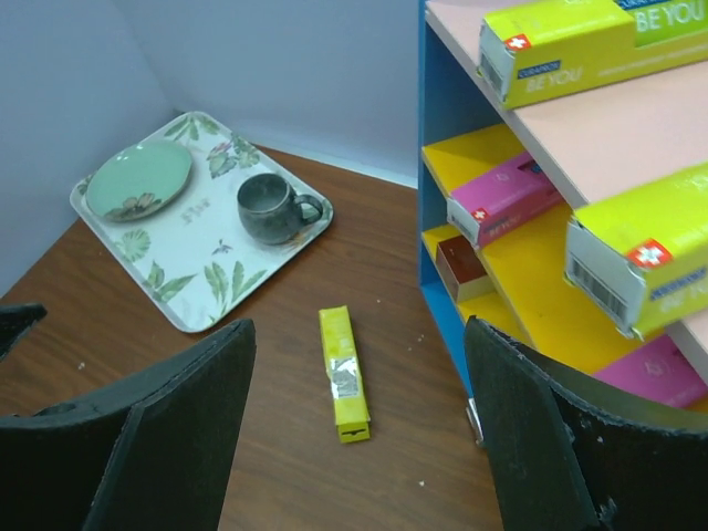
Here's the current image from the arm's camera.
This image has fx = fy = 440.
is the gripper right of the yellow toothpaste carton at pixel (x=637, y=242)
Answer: no
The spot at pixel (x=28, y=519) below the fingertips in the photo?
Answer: yes
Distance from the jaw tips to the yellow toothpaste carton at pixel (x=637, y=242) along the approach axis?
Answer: about 11 mm
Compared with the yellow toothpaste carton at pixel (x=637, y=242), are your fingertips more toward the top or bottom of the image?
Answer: bottom
